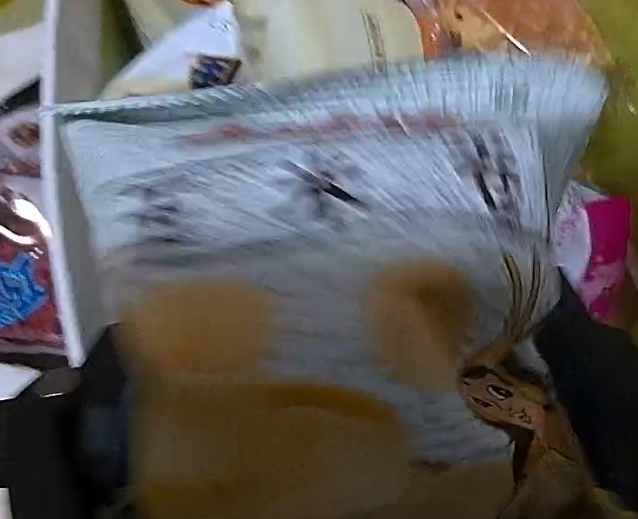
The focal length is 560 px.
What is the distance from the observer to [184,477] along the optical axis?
0.079 metres

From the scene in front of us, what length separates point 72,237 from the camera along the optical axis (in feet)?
0.508

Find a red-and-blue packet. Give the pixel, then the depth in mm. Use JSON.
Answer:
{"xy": [2, 228], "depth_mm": 203}

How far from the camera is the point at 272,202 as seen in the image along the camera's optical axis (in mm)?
99

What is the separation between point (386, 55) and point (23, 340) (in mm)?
191

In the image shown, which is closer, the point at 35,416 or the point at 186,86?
the point at 35,416

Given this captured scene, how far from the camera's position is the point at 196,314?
0.304ft

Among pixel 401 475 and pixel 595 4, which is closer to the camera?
pixel 401 475

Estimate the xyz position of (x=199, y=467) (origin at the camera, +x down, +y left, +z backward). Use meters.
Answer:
(0.032, 0.018, -0.079)

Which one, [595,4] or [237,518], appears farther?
[595,4]

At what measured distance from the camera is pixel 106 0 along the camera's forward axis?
22.1 centimetres

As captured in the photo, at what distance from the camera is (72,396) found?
0.273ft

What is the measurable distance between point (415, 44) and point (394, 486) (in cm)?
15.2

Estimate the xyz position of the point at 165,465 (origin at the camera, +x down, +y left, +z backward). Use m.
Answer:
(0.033, 0.024, -0.080)

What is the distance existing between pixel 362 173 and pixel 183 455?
5.7 cm

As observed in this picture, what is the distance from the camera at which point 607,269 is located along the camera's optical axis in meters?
0.207

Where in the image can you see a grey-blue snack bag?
(333, 246)

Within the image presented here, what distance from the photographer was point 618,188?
0.248 m
